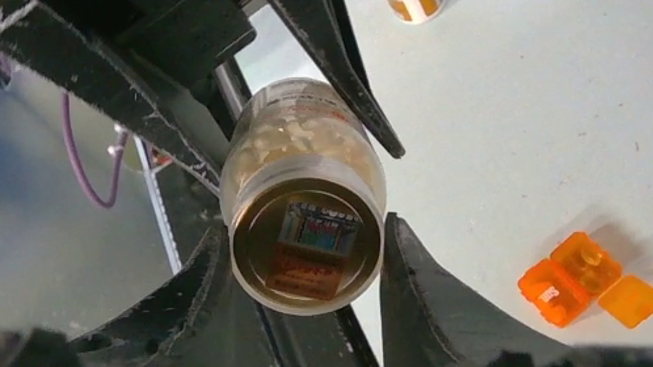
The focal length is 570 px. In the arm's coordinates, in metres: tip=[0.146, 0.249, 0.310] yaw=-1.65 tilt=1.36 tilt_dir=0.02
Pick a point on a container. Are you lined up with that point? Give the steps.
Container: pixel (302, 198)
Where the gripper would land if lowered vertically: (496, 358)
Error right in the picture ≈ 0.005 m (measured in the arm's xy plane; from this camera angle, the point appears left of the landing spot)
Error up in the picture ≈ 0.001 m
Picture right, in the arm's axes = (cos(yaw), sin(yaw)) = (cos(-1.65), sin(-1.65)) = (-0.079, -0.997)
Picture up, in the arm's axes = (-sin(yaw), cos(yaw)) = (0.997, -0.079)
Move = error right × picture right + error up × picture up = 0.005 × (-0.079, -0.997) + 0.001 × (0.997, -0.079) = (0.001, -0.005) m
Goal = tip + move = (0.146, 0.249) + (0.001, -0.005) = (0.147, 0.244) m
Distance to move = √(0.001² + (-0.005)²) = 0.005 m
Lined up (within 0.02 m)? 0.005 < 0.02, so yes
